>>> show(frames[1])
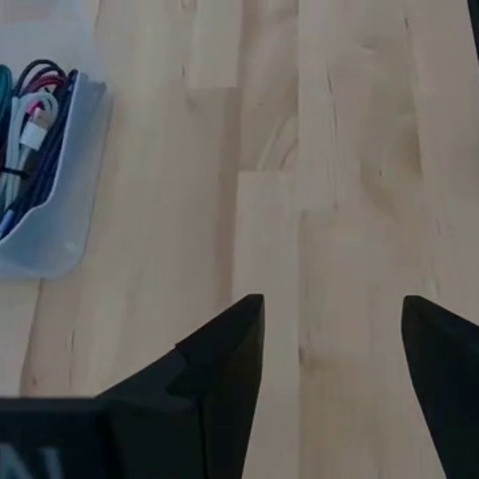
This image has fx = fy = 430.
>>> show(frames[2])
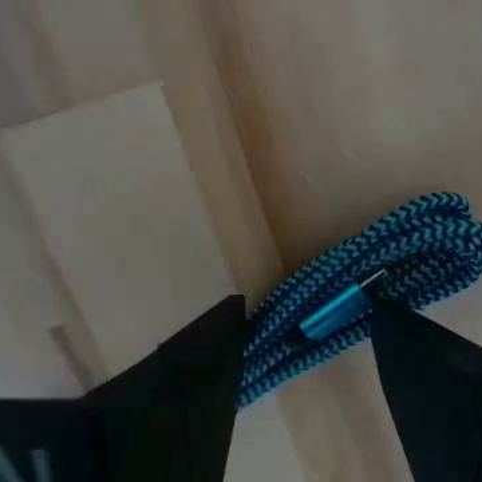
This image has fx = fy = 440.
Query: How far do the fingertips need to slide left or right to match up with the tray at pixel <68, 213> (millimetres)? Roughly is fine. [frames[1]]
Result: Looks like 185 millimetres left.
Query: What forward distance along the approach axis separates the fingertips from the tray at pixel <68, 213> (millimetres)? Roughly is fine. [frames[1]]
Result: Estimated 213 millimetres.
